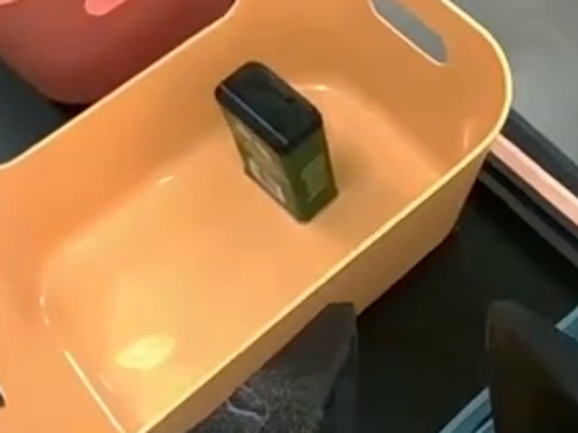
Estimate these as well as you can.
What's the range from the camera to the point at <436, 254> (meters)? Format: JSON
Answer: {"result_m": 0.391}
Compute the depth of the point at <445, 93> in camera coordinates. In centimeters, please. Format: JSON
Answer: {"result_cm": 35.7}
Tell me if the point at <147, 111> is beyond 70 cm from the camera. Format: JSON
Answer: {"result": false}
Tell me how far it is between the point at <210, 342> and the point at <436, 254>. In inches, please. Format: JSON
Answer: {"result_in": 5.4}
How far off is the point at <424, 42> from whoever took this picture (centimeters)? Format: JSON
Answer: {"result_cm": 37.2}
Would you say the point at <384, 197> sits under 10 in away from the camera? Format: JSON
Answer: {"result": false}
